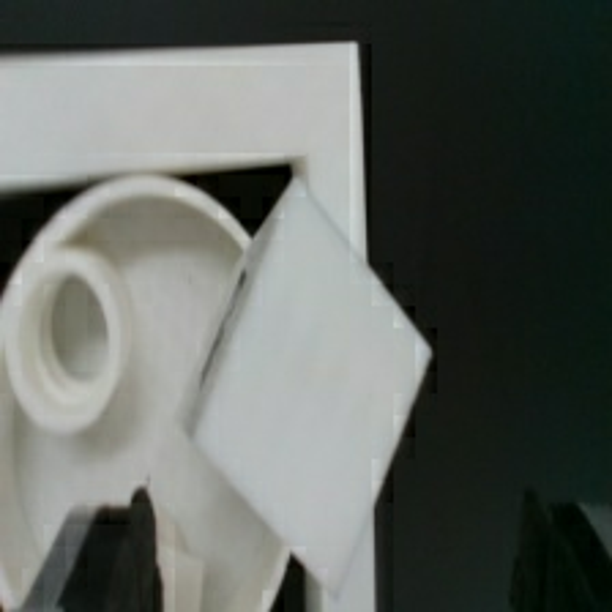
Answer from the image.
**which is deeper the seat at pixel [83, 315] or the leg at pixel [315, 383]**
The seat

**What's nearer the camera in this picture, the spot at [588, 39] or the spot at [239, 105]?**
The spot at [239, 105]

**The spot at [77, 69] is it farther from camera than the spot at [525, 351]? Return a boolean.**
False

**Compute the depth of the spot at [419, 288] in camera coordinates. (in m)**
0.185 m

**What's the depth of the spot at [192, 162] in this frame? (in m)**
0.135 m

